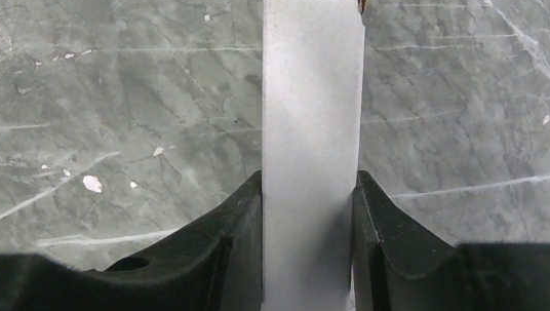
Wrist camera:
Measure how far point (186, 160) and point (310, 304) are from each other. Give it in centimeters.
I'd say 9.1 cm.

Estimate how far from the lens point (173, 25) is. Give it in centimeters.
I'd estimate 18.0 cm.

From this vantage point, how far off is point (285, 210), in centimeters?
Approximately 12.3 cm.

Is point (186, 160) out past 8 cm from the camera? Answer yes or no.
yes

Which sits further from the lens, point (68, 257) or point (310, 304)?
My answer is point (68, 257).

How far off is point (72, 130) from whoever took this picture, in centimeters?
About 18.5 cm.

